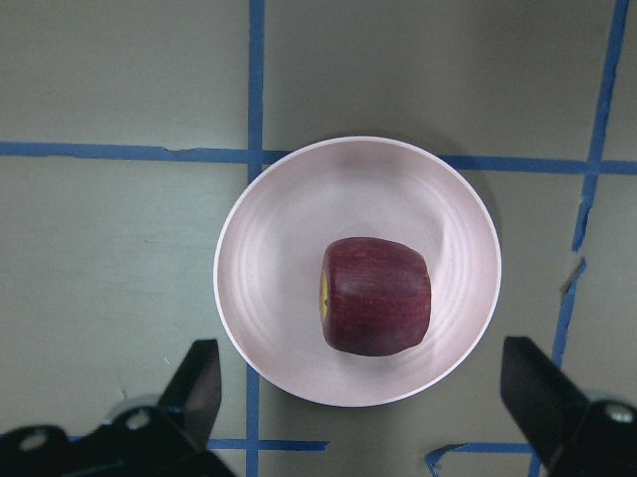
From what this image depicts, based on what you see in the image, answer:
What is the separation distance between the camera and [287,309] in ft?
1.161

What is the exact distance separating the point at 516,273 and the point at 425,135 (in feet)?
0.415

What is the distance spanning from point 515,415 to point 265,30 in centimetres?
27.0

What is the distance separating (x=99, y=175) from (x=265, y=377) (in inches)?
7.29

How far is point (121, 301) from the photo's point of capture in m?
0.357

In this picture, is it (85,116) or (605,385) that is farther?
(605,385)

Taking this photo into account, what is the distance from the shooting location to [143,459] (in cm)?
8.9

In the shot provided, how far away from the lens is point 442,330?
35.0 cm

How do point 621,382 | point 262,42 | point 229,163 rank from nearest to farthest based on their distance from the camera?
point 262,42 → point 229,163 → point 621,382

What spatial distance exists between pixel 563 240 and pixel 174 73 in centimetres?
30.0

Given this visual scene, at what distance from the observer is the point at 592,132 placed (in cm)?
32.4

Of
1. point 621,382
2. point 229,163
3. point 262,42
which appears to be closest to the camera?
point 262,42

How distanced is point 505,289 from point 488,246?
0.055 meters

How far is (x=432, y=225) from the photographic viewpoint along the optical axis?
13.26 inches

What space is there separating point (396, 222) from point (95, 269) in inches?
8.82

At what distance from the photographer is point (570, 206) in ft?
1.108

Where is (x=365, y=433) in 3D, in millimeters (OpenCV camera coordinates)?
(39, 162, 389)

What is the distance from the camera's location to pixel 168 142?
12.83 inches

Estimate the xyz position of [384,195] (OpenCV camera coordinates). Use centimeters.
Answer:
(4.7, -3.1, 33.2)

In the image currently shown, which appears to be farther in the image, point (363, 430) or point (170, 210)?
point (363, 430)

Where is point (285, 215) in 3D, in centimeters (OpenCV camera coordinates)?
(-2.3, -1.6, 33.4)

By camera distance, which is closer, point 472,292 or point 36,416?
point 472,292

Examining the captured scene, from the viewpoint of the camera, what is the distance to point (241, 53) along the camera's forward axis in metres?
0.311
